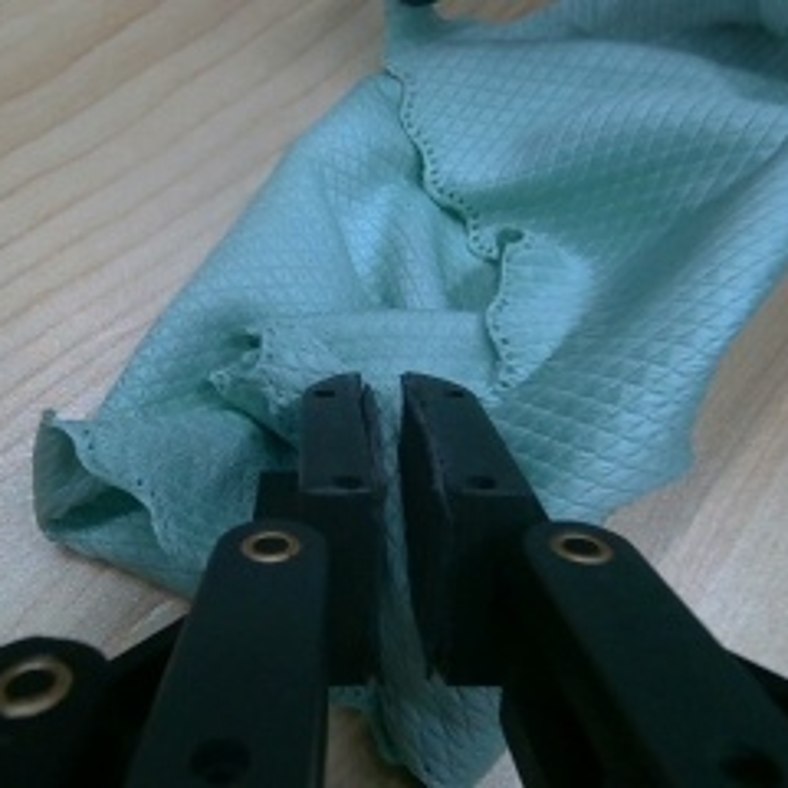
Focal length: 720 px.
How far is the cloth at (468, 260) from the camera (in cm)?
11.6
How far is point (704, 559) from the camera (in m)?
0.118
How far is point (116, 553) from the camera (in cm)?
9.2
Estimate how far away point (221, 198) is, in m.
0.140
